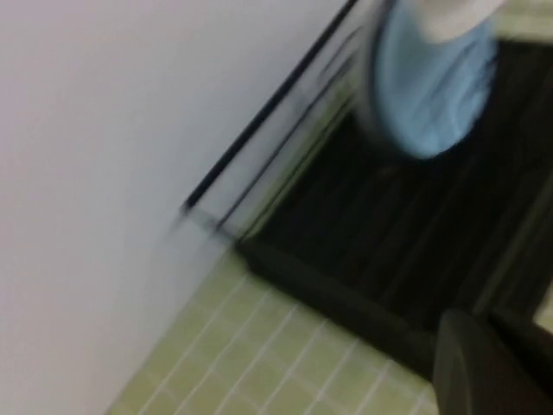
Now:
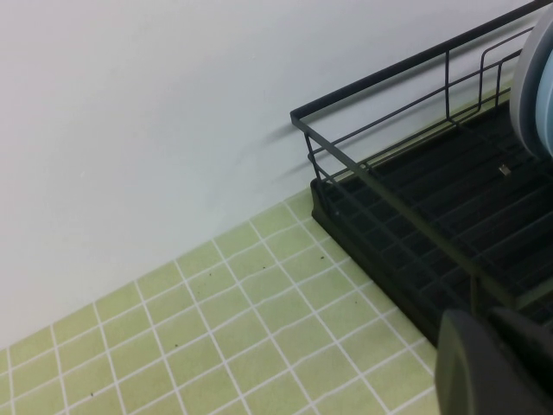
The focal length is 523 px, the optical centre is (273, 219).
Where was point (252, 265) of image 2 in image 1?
[216, 345]
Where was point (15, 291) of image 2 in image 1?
out of view
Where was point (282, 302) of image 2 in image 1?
[255, 372]
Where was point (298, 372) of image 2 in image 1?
out of view
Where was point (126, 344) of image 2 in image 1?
out of view
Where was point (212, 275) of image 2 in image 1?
[183, 369]
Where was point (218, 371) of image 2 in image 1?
out of view
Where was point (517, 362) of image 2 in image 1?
on the gripper
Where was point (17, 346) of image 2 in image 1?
out of view
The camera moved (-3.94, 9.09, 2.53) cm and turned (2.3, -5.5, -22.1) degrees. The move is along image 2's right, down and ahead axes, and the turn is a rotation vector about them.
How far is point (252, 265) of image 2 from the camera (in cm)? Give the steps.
In image 1: (216, 345)
Lens distortion: small
Corrected for the turn = (216, 345) rotated by (-2.3, 5.5, 22.1) degrees = (218, 344)
Disparity in y = 344 - 265 = 79 px
Pixels from centre = 344 - 219 = 125 px
Depth = (focal length * move down - pixels from centre * move ahead) / disparity = (523 * 9.09 - 125 * 2.53) / 79 = (4754.07 - 316.25) / 79 = 4437.82 / 79 = 56.2 cm
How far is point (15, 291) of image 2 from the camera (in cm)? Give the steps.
In image 1: out of view, so can't triangulate
Estimated depth ≈ 51.1 cm
